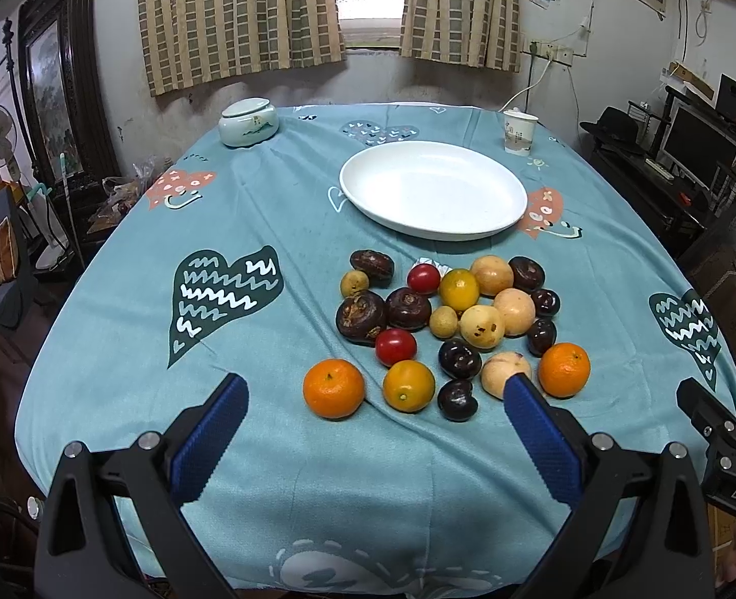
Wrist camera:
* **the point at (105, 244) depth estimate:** 366 millimeters
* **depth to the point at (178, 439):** 68 millimeters
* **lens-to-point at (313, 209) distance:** 401 millimeters
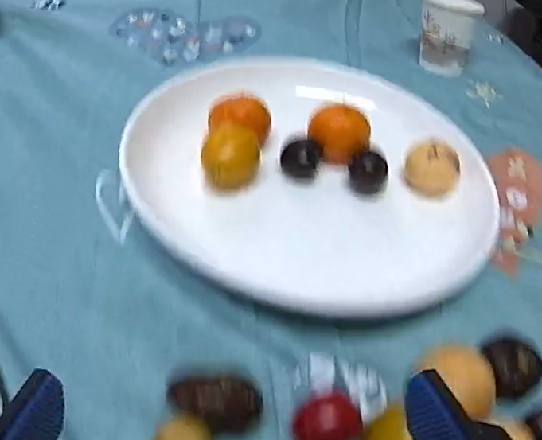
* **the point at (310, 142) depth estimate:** 331 millimeters
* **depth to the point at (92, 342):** 236 millimeters
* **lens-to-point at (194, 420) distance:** 193 millimeters
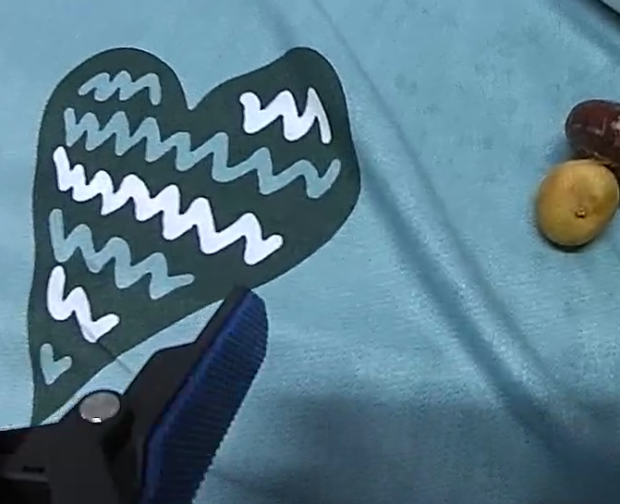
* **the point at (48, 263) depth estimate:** 197 millimeters
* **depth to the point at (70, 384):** 178 millimeters
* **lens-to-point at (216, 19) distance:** 239 millimeters
